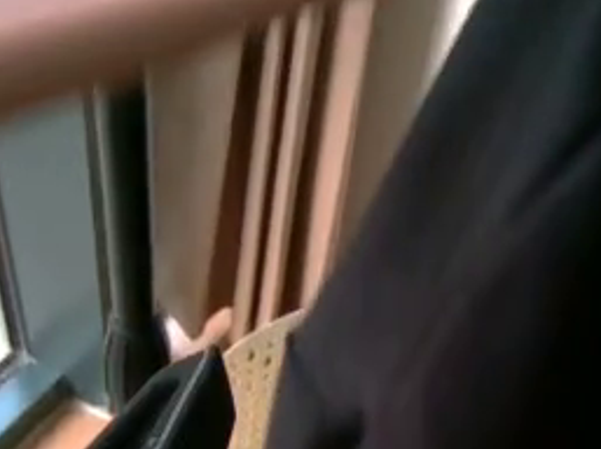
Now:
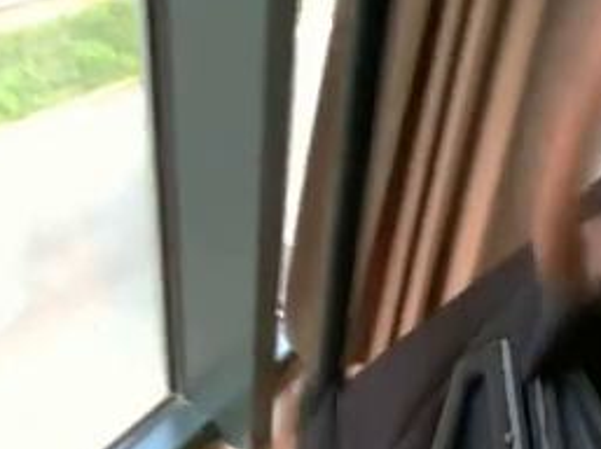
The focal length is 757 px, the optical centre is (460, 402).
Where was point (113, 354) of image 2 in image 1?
out of view
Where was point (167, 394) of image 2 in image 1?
[8, 352]
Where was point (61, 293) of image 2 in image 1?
out of view
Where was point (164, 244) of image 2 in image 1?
out of view
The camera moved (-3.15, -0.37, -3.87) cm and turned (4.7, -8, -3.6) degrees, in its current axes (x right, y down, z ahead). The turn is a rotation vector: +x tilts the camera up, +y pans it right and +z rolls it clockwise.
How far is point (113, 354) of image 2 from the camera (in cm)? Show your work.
Match in image 1: out of view, so can't triangulate
Depth ~ 122.6 cm
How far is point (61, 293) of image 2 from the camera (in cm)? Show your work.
Match in image 1: out of view, so can't triangulate
Depth ~ 107.9 cm
